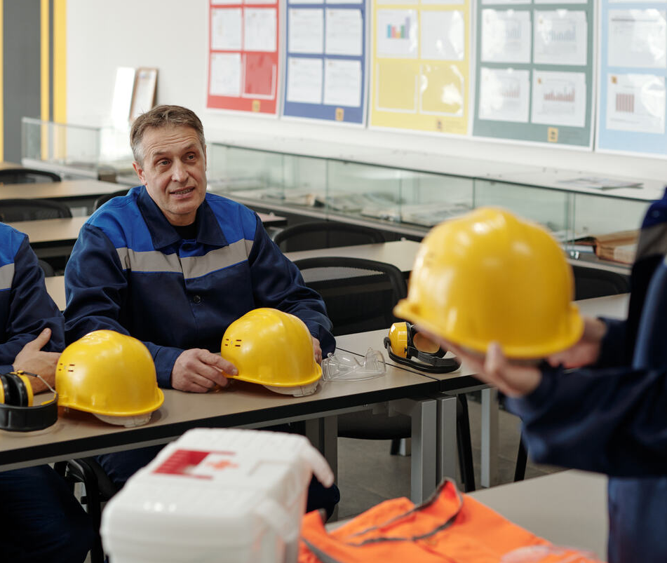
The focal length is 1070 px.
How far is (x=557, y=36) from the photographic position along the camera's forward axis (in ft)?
16.9

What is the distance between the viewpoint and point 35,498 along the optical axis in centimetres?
241

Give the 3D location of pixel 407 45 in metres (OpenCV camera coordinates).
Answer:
(0.42, -1.32, 5.97)

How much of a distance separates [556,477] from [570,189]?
246 cm

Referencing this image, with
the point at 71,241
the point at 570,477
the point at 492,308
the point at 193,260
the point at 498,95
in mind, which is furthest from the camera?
the point at 498,95

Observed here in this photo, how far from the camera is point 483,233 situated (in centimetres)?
112

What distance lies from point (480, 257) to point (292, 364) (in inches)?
53.1

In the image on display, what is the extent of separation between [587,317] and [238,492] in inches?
18.3

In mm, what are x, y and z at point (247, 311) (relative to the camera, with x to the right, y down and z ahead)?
(-227, 80, 2857)

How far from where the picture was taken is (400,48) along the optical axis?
6.02 metres

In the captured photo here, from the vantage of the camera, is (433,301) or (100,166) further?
(100,166)

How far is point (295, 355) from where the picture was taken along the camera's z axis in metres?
2.42

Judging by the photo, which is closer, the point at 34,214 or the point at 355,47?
the point at 34,214

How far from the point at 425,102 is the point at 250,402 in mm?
3800

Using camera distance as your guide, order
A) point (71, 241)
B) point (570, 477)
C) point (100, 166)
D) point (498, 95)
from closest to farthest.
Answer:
point (570, 477), point (71, 241), point (498, 95), point (100, 166)

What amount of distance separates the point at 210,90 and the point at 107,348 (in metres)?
5.46

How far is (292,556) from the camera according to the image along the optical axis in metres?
1.37

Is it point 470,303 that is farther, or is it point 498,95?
point 498,95

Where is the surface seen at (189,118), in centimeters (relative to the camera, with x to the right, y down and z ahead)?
(-38, -43, 286)

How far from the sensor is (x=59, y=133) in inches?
290

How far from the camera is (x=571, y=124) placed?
5.16 metres

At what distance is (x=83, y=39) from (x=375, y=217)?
4806mm

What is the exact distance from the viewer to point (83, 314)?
8.44ft
